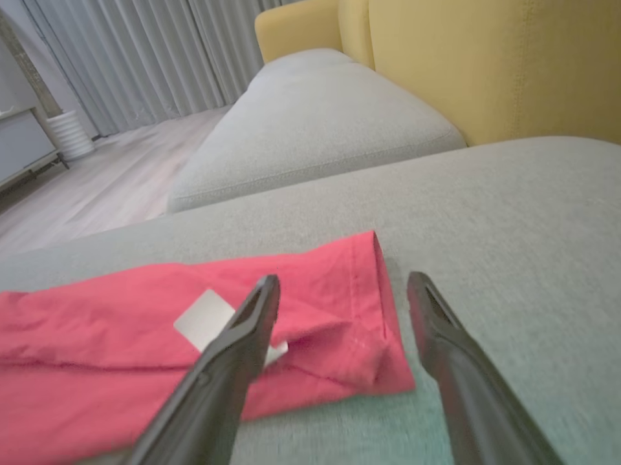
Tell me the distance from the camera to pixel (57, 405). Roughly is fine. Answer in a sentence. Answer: The image puts pixel (57, 405) at a depth of 0.17 metres.
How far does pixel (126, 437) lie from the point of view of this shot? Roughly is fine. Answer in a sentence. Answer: The distance from the camera to pixel (126, 437) is 0.14 metres.
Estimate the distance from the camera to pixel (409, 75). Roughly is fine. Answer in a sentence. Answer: The distance from the camera to pixel (409, 75) comes out to 0.86 metres.
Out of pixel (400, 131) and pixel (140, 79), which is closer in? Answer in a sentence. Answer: Measured from the camera, the closer of pixel (400, 131) and pixel (140, 79) is pixel (400, 131).
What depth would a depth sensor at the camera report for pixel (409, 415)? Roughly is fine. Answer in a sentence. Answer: Measured from the camera, pixel (409, 415) is 0.13 metres away.
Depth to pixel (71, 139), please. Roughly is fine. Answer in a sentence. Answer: In this image, the depth of pixel (71, 139) is roughly 2.84 metres.
